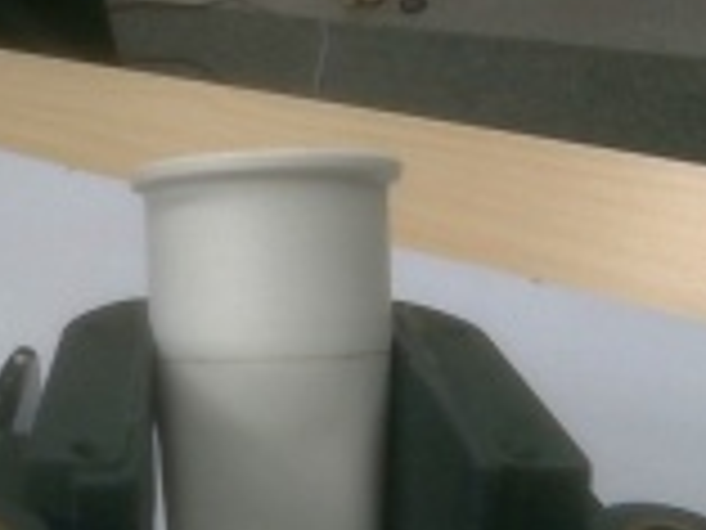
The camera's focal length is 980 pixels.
Input: Between the upright white tube located at (272, 428) and point (604, 101), what's the distance?
Output: 157.8cm
Input: Between point (308, 20) and point (541, 518), what's the distance?
Output: 187.7cm
Input: Between point (555, 469) and point (299, 60), what's the distance?
Output: 175.7cm
